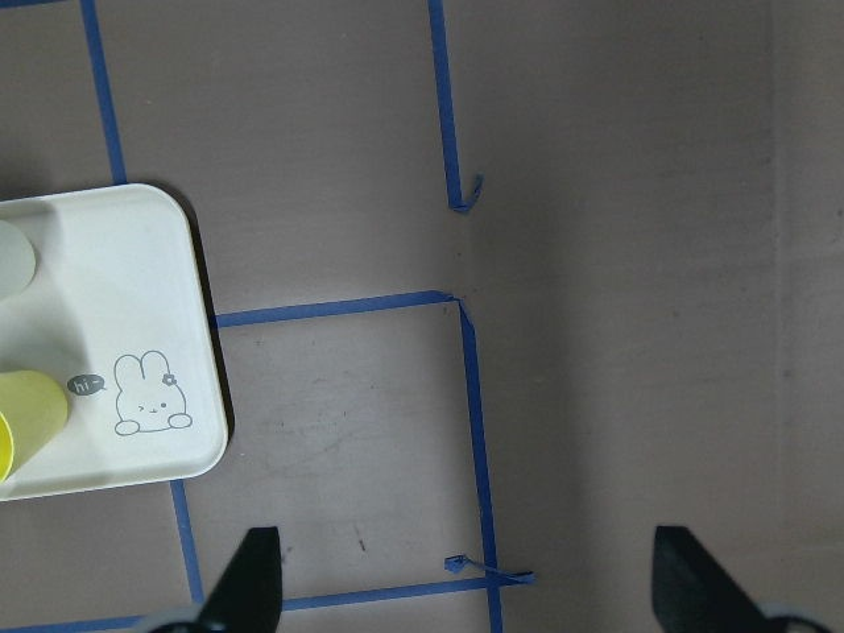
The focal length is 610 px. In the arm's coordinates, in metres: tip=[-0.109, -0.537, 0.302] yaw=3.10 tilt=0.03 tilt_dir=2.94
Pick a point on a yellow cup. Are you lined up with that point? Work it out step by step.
Yellow cup: at (25, 422)
Where the gripper would land: (434, 346)
Error right in the image ≈ -0.274 m
Error up in the image ≈ -0.035 m
Image right, in the arm's axes = (cos(yaw), sin(yaw)) = (cos(3.10), sin(3.10)) = (-0.999, 0.042)
Image up, in the arm's axes = (-sin(yaw), cos(yaw)) = (-0.042, -0.999)
Move = error right × image right + error up × image up = -0.274 × (-0.999, 0.042) + (-0.035) × (-0.042, -0.999) = (0.275, 0.023) m
Target = tip + move = (-0.109, -0.537) + (0.275, 0.023) = (0.166, -0.514) m
Length of the move = √(0.275² + 0.023²) = 0.276 m
Lined up (within 0.02 m)? 0.276 ≥ 0.02, so no
